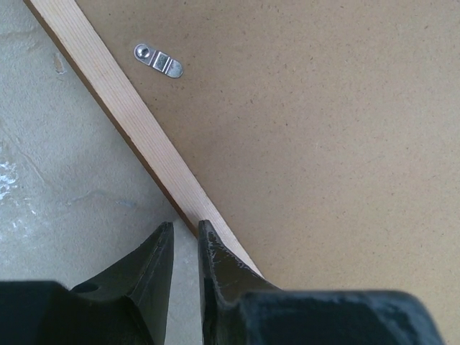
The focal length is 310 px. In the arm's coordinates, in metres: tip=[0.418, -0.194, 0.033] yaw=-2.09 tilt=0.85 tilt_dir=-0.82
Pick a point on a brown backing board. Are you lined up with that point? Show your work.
Brown backing board: pixel (328, 114)
Spot straight below the gripper: (178, 222)
Error right in the picture: about 0.088 m
Error up in the picture: about 0.061 m
Picture right, in the arm's axes = (cos(yaw), sin(yaw)) = (cos(-2.09), sin(-2.09)) = (-0.496, -0.868)
Picture up, in the arm's axes = (-sin(yaw), cos(yaw)) = (0.868, -0.496)
Move = error right * picture right + error up * picture up = 0.088 * (-0.496, -0.868) + 0.061 * (0.868, -0.496) = (0.009, -0.107) m
Target = tip + move = (0.418, -0.194) + (0.009, -0.107) = (0.427, -0.301) m
Distance to move = sqrt(0.009^2 + (-0.107)^2) = 0.107 m
Lined up (within 0.02 m)? 0.107 >= 0.02, so no
